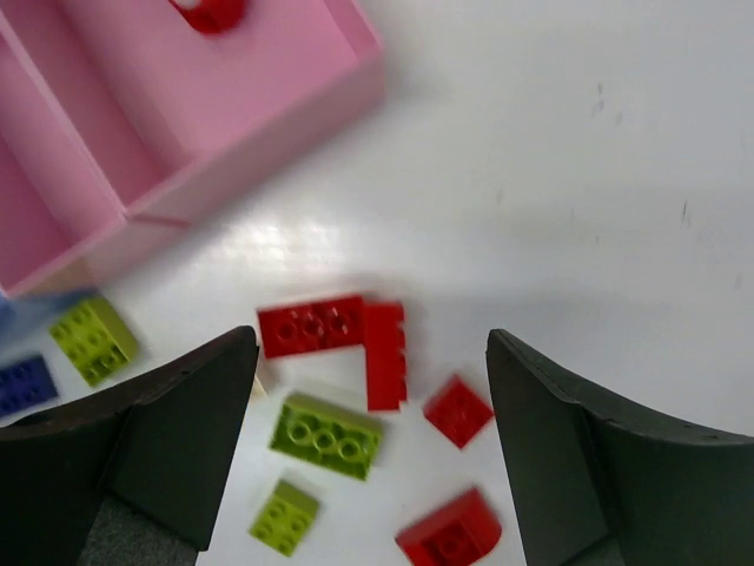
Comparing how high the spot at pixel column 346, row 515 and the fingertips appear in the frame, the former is lower.
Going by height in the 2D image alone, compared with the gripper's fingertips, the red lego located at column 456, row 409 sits lower.
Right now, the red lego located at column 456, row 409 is 151 mm from the gripper tips.
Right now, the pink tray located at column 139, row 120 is 234 mm from the gripper tips.
